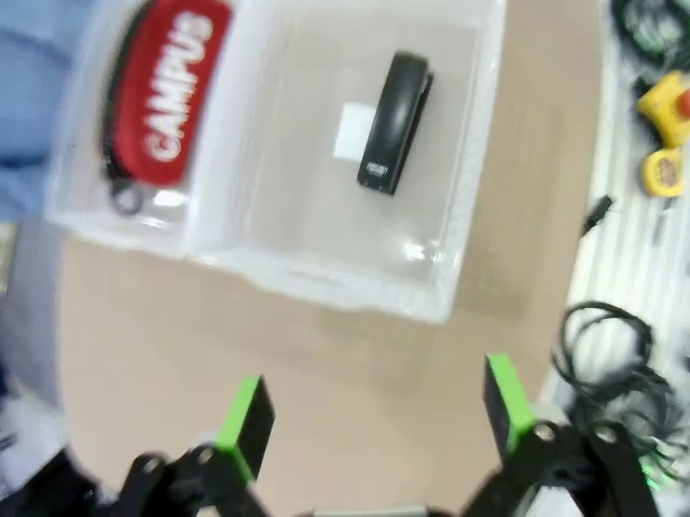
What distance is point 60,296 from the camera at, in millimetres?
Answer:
About 444 mm.
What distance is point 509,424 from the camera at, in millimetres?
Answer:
About 101 mm.
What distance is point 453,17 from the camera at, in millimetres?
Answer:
About 310 mm.
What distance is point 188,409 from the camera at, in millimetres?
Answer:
About 409 mm.
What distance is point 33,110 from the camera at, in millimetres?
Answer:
About 412 mm.
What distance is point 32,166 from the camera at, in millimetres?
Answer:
About 467 mm.
